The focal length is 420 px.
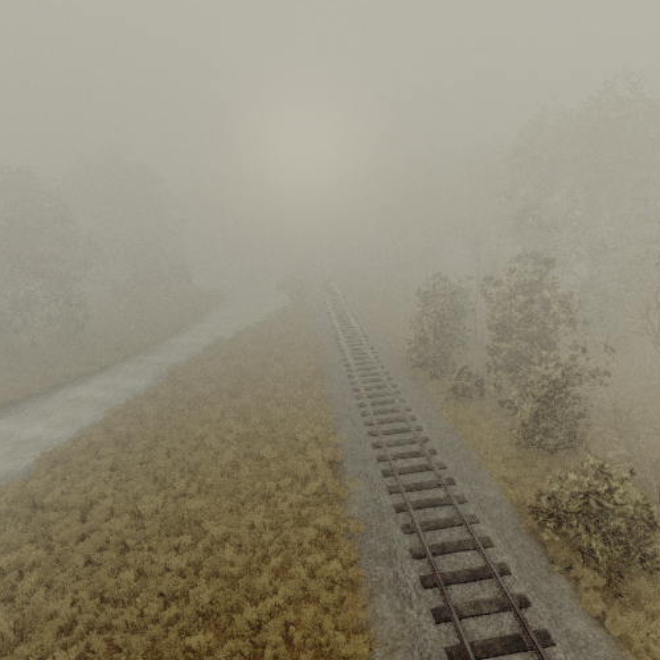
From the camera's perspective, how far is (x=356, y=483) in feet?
52.4

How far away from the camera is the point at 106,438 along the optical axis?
2150cm

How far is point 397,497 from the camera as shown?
48.8 ft

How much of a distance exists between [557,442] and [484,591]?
6.76 meters

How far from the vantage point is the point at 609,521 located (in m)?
11.0

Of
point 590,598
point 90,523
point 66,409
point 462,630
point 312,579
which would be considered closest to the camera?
point 462,630

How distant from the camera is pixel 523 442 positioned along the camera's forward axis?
1658cm

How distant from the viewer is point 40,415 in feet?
84.5

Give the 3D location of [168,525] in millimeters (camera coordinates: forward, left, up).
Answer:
(15085, 5572, -6812)

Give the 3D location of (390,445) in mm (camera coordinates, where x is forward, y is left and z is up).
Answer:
(18063, -2634, -4929)

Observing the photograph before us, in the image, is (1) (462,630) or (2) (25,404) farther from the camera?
(2) (25,404)

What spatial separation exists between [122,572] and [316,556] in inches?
238

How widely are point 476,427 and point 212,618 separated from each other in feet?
42.7

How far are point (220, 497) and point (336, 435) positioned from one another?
5.77 metres

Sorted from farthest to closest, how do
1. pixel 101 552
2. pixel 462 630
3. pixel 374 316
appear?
pixel 374 316 > pixel 101 552 > pixel 462 630

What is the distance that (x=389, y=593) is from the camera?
11.5 metres

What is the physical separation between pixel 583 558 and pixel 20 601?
637 inches

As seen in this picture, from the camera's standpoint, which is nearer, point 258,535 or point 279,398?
point 258,535

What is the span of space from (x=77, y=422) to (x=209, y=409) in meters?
7.66

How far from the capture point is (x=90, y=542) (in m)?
14.3

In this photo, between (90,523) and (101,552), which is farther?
(90,523)
